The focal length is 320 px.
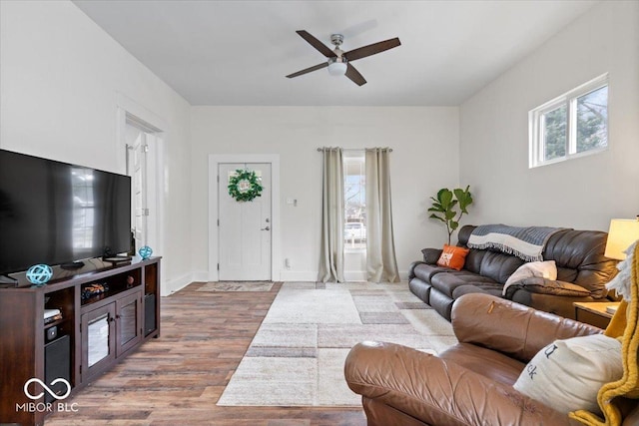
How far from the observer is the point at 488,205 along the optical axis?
461 centimetres

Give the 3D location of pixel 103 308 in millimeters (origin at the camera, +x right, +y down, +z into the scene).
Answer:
(-1464, 649, 2186)

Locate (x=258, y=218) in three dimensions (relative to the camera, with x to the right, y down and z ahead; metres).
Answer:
(-1.02, 0.10, 5.38)

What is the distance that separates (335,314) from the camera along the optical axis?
3.58 m

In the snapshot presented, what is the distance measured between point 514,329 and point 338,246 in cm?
384

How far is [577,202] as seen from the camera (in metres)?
3.03

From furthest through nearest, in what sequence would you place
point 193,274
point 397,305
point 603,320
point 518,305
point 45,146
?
point 193,274, point 397,305, point 45,146, point 603,320, point 518,305

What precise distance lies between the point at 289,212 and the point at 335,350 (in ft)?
9.99

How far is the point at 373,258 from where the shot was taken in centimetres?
532

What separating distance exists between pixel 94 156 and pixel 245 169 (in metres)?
2.57

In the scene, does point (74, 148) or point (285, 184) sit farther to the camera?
point (285, 184)

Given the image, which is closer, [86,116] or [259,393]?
[259,393]

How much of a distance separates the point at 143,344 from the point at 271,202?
3.01 meters

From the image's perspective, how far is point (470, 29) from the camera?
3145mm

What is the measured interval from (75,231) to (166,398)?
128 cm

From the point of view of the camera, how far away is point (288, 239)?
5379mm

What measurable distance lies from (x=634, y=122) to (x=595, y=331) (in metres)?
2.05

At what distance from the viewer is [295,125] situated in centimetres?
538

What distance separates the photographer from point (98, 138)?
3004 millimetres

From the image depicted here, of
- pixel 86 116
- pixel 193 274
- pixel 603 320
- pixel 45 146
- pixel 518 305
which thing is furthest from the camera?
pixel 193 274

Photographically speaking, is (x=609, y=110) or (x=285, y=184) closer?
(x=609, y=110)

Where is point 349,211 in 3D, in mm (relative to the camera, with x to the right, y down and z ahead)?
(516, -34, 5469)

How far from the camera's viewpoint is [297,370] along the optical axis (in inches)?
90.7
